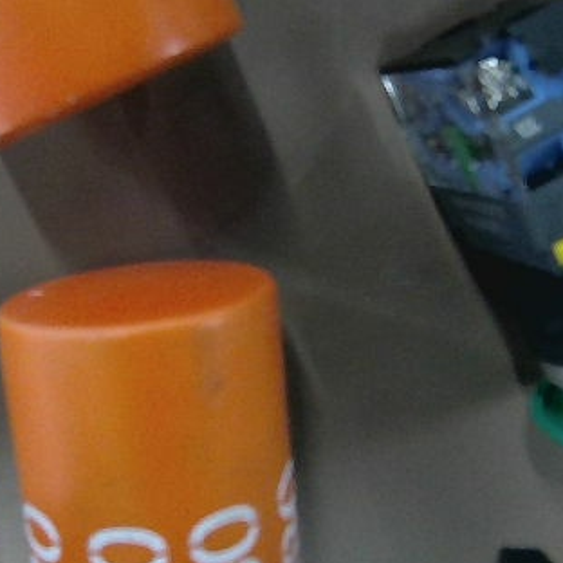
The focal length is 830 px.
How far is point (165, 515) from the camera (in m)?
0.120
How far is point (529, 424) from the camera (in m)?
0.174
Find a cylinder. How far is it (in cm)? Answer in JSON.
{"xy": [145, 367], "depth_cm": 11.5}
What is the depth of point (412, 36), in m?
0.155
